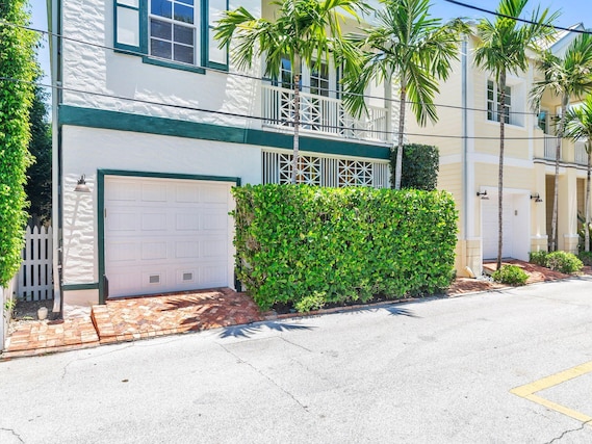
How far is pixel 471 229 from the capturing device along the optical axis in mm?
12271

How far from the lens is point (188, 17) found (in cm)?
845

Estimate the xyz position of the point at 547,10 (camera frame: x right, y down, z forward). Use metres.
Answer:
(6.88, -5.77, 10.72)

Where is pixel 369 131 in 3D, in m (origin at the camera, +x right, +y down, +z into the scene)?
(1.97, -2.41, 10.40)

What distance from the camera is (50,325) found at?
646 centimetres

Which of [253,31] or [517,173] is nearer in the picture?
[253,31]

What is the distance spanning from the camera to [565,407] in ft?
12.7

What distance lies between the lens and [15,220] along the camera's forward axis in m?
5.67

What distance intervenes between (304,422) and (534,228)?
45.1 ft

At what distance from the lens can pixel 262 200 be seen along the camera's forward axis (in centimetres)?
729

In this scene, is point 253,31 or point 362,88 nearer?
point 253,31

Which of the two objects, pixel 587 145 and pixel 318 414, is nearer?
pixel 318 414

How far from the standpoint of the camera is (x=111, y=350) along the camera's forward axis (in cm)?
554

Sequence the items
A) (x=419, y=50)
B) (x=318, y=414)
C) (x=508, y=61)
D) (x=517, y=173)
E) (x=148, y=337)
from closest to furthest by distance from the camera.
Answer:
(x=318, y=414) < (x=148, y=337) < (x=419, y=50) < (x=508, y=61) < (x=517, y=173)

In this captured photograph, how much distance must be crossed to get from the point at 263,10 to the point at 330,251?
22.4 ft

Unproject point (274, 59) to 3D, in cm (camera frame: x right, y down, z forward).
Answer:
(-43, -324, 779)

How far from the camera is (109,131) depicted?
24.4 feet

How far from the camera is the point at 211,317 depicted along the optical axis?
6912 millimetres

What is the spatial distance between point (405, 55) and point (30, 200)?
9927 mm

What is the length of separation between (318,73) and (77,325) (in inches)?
319

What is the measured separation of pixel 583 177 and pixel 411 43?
12.1 meters

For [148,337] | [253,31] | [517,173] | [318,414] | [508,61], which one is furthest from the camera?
[517,173]

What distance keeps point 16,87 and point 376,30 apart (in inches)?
301
